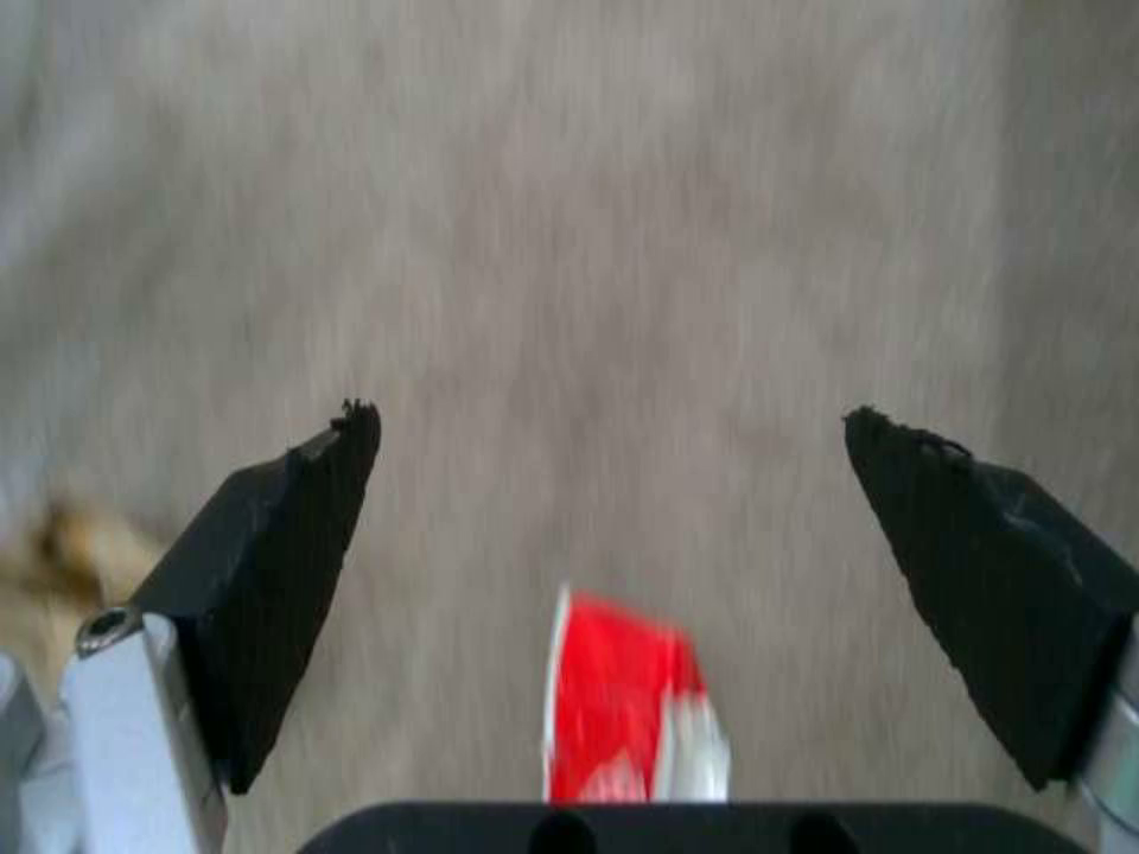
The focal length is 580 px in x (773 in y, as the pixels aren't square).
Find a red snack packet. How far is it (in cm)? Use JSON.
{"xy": [635, 733], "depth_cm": 27.0}
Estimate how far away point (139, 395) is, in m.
0.430
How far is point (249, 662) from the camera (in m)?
0.074
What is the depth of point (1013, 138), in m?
0.402
